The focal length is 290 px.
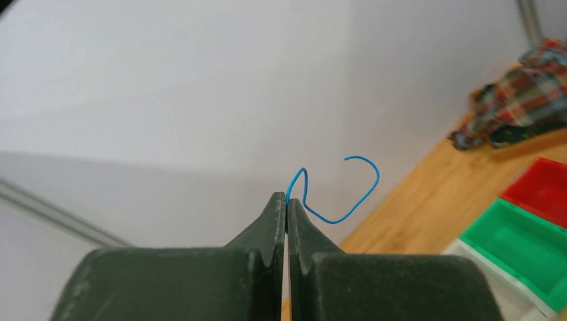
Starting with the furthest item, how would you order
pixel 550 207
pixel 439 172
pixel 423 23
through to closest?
pixel 439 172 > pixel 423 23 > pixel 550 207

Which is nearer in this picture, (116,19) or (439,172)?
(116,19)

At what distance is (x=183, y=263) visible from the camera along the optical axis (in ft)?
0.109

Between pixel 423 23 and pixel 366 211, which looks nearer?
pixel 423 23

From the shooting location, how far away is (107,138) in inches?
23.90

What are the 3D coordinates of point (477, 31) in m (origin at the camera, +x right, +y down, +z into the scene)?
(0.536, -0.375, 0.808)

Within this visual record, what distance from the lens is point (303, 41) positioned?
0.666 meters

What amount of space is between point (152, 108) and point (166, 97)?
40mm

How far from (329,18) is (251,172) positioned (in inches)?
16.31

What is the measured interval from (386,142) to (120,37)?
2.297ft

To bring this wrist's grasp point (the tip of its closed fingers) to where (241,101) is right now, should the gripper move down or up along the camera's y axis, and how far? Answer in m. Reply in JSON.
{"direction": "up", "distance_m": 0.163}

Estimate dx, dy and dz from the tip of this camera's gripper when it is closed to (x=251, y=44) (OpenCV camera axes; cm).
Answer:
(-8.2, -28.0, 48.3)

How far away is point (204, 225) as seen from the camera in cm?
75.2

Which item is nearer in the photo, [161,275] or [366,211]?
[161,275]

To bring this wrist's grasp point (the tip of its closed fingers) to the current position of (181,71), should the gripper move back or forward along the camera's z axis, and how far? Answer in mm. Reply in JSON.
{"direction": "forward", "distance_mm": 458}

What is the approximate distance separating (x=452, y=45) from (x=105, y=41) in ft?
2.806

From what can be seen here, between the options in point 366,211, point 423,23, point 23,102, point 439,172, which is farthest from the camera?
point 366,211

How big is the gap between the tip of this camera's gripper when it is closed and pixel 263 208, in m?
0.654

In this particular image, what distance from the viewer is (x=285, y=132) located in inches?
28.86

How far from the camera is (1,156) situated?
0.558 meters

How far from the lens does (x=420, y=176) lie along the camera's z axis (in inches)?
34.38

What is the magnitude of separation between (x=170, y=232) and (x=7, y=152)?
1.182 feet

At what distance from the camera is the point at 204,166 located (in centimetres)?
69.7

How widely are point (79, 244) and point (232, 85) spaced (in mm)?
497

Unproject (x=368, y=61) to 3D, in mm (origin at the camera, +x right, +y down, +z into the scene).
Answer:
(205, -262, 736)

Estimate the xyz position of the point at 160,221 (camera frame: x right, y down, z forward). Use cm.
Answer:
(-31.5, 14.2, 71.0)

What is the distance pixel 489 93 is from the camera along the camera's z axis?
0.769m
